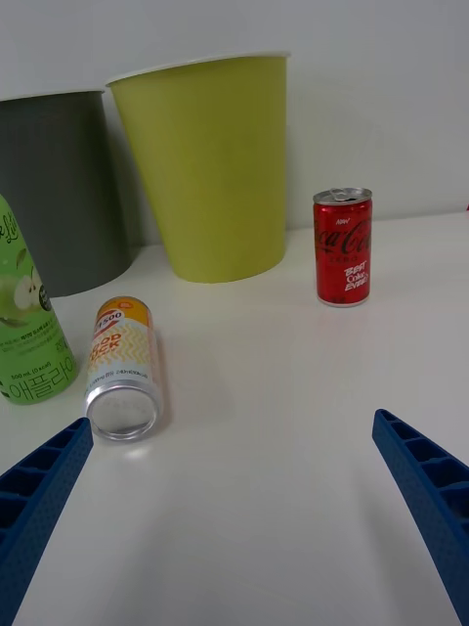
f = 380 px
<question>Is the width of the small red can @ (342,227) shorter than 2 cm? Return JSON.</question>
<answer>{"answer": false}</answer>
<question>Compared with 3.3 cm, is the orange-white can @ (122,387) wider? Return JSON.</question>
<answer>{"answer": true}</answer>
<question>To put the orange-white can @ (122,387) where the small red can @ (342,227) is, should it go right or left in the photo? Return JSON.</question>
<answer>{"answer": "right"}</answer>
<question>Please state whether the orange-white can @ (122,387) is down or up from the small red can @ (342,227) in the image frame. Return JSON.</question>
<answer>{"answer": "down"}</answer>
